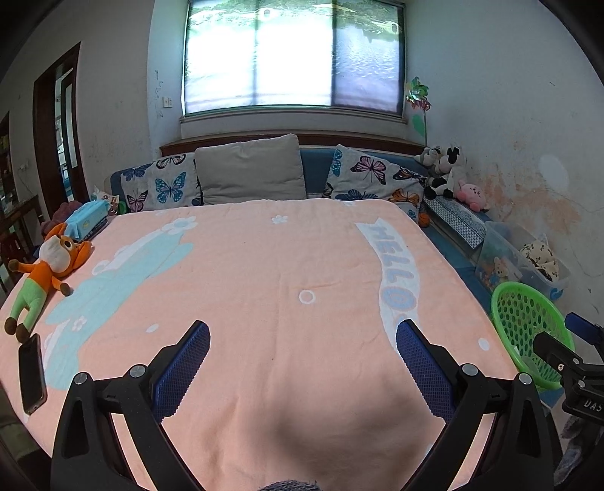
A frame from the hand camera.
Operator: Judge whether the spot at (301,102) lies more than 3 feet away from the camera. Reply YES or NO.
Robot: YES
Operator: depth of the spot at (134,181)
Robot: about 3.6 feet
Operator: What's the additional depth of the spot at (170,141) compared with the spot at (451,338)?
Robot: about 4.1 feet
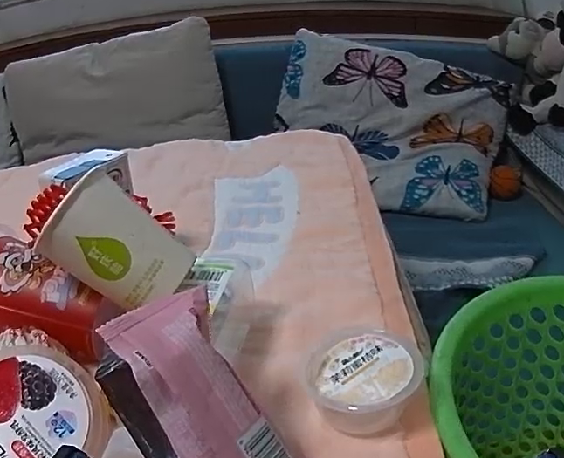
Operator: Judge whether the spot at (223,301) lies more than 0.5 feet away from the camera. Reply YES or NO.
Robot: YES
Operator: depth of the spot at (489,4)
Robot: about 6.6 feet
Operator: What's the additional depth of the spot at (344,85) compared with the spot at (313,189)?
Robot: about 2.4 feet
